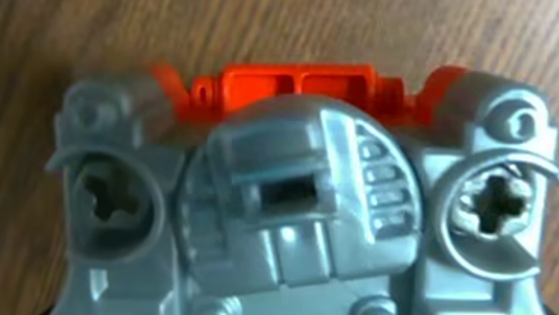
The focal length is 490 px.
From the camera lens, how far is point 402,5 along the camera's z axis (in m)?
0.100

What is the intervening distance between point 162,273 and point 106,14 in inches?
2.56

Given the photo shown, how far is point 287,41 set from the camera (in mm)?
103

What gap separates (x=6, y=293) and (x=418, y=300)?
103mm

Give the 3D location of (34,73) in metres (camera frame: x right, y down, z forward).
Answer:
(-0.055, -0.019, 0.108)

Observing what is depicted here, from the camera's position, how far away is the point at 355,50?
103 mm

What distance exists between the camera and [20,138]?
0.112 metres

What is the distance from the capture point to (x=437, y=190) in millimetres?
62

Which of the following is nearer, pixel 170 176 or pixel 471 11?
pixel 170 176

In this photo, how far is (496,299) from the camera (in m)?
0.064

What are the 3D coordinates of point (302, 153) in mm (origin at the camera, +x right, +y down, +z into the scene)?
(3, -1, 59)

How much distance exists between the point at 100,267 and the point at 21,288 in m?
0.074

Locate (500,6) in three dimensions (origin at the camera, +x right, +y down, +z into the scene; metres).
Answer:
(0.046, -0.031, 0.100)

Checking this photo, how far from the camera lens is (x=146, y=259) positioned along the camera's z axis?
2.48 inches

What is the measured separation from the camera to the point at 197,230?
0.062 meters

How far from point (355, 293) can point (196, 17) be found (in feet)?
0.218

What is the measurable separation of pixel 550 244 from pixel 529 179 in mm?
58

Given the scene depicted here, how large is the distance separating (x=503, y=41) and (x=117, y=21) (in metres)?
0.082

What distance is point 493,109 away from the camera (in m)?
0.062

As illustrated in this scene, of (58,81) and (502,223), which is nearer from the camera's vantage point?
(502,223)
